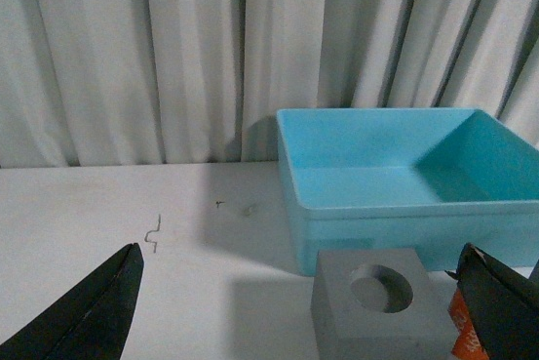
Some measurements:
<question>Quick one: is the recessed cube seen at (386, 335) leftward of the tool tip? (Y/N)</question>
<answer>N</answer>
<question>How far ahead, along the approach direction, is the recessed cube seen at (386, 335) from the gripper fingers in inches? Round it.</question>
<answer>4</answer>
<question>What vertical correction in the tool frame aligns the tool tip with the recessed cube seen at (386, 335) in inches? Round it. Positive means down.</question>
<answer>+7</answer>
